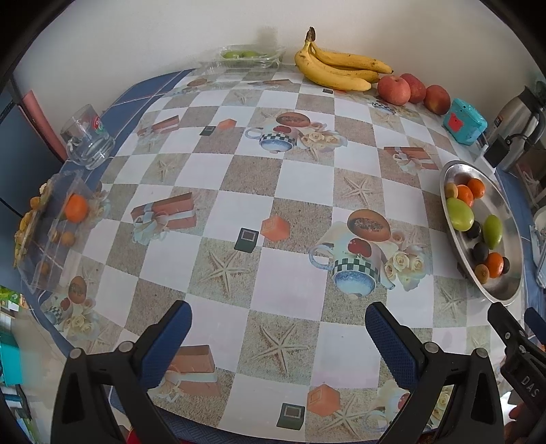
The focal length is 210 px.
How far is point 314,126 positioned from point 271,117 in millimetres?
70

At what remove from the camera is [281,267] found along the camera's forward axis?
0.199 m

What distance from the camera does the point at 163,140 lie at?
0.282 m

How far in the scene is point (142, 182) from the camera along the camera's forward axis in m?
0.248

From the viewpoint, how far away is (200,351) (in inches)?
6.52

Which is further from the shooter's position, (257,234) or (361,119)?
(361,119)

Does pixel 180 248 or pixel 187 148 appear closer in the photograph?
pixel 180 248

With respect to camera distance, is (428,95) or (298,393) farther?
(428,95)

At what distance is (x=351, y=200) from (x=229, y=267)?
0.506ft

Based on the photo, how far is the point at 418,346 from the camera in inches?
2.50

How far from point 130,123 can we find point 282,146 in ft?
1.169

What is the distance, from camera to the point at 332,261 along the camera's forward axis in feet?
0.654

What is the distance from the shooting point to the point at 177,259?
203mm

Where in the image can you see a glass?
(86, 138)

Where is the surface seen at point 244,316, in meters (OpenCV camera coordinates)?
(-0.029, 0.070, 0.181)

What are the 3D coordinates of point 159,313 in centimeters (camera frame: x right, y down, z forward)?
(-11.9, 7.4, 18.0)

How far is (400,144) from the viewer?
27.0cm

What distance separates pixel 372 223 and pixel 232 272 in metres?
0.159

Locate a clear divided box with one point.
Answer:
[51,235]
